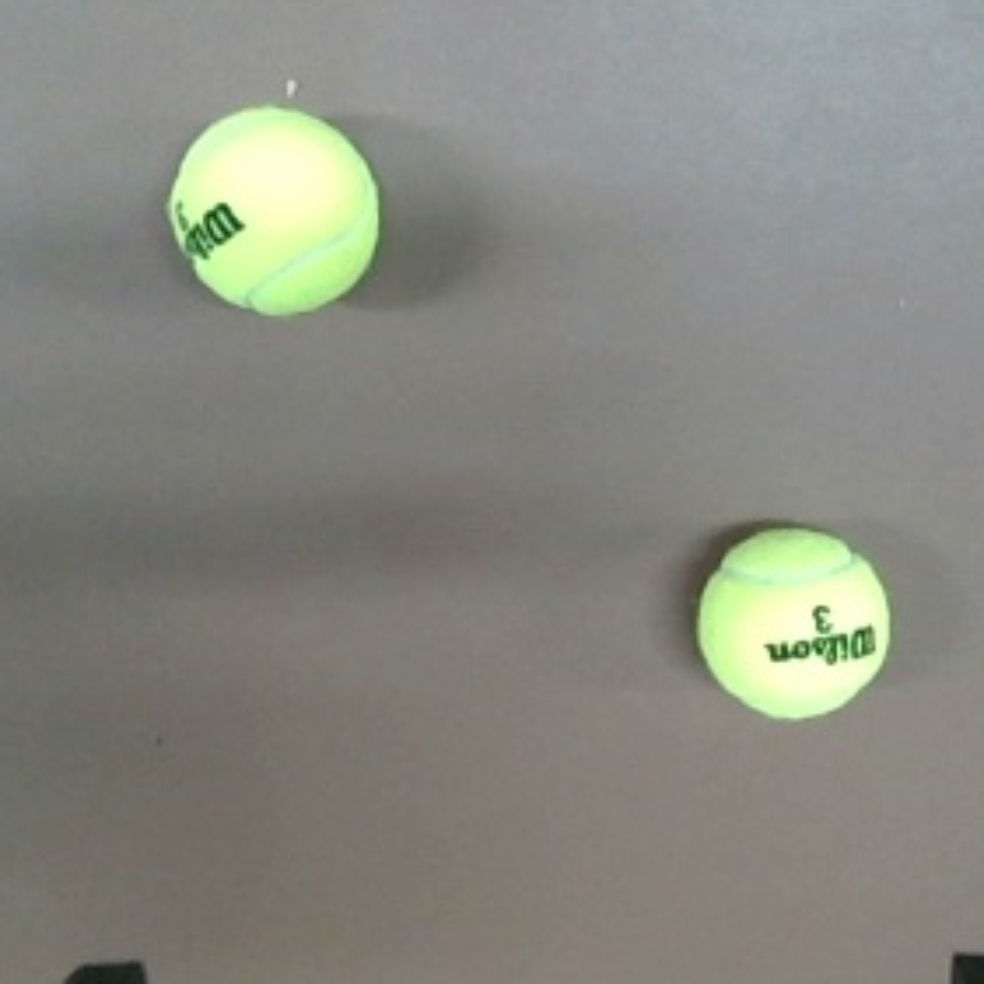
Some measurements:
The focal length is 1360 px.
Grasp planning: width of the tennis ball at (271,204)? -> 0.065 m
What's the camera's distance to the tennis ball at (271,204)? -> 0.425 m
